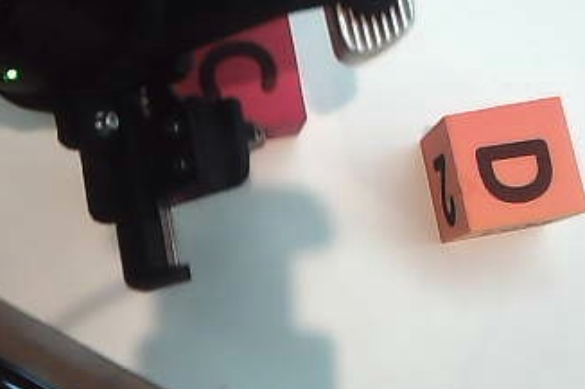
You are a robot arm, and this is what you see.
Operator: Not the length, the width: how wide is the orange block located at 499,162?
A: 107 mm
B: 38 mm
C: 64 mm
Robot: C
Operator: The orange block located at 499,162 — depth?
A: 338 mm
B: 156 mm
C: 733 mm
D: 72 mm
Robot: A
